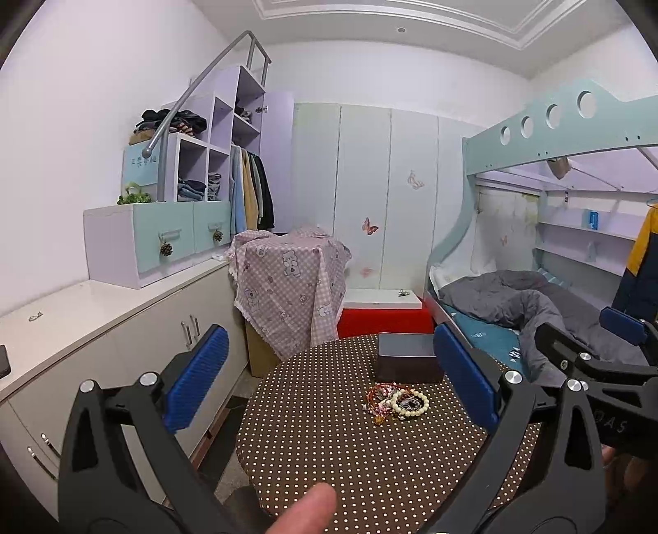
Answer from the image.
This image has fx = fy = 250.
<question>Depth to the spot at 209,61, please. Use feet.</question>
<answer>approximately 4.5 feet</answer>
<question>How far is the spot at 209,61 located from the spot at 470,279 in feet?</question>
<answer>approximately 8.5 feet</answer>
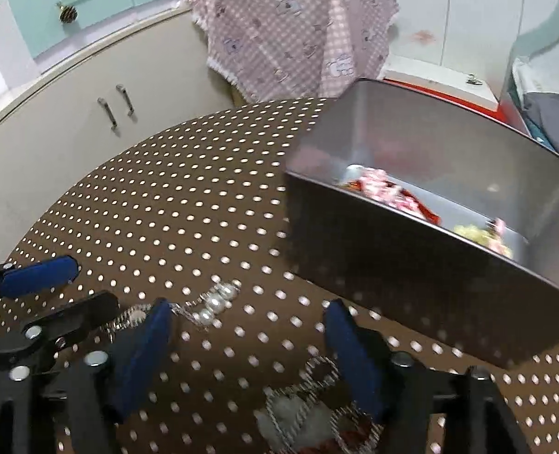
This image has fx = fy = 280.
<question>Depth to the spot at 155,221, please. Use feet.</question>
<answer>approximately 0.6 feet</answer>
<question>How far is the spot at 357,125 located from the spot at 135,7 in feet?</question>
<answer>approximately 3.0 feet</answer>
